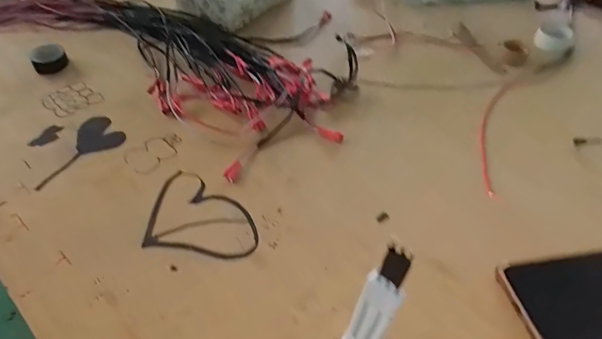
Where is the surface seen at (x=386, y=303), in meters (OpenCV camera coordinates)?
(0.052, 0.084, 0.263)

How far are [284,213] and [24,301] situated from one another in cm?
23.9

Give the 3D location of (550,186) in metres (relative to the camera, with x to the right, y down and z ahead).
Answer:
(0.246, 0.018, 0.444)

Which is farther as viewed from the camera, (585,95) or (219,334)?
(585,95)

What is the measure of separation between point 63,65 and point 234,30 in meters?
0.244

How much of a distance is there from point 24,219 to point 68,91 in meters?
0.195

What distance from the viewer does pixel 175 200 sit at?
0.400 metres

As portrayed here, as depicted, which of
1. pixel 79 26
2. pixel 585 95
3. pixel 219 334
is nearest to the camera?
pixel 219 334

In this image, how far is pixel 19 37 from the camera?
592mm

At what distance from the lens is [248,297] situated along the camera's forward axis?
339mm

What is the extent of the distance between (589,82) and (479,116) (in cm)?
16.5

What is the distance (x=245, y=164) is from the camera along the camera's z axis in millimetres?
443

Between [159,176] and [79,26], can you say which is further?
[79,26]

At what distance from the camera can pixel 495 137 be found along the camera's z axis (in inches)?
18.96

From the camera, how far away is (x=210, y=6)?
0.596 meters

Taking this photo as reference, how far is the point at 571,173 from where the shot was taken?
456 millimetres

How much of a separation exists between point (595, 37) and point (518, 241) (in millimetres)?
395

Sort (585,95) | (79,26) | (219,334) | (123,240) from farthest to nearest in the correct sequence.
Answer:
(79,26), (585,95), (123,240), (219,334)

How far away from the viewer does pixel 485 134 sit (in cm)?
48.4

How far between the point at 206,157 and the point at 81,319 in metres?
0.201

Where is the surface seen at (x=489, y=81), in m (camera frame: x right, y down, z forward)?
(0.233, -0.110, 0.550)

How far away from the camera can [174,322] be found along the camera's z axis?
0.323m
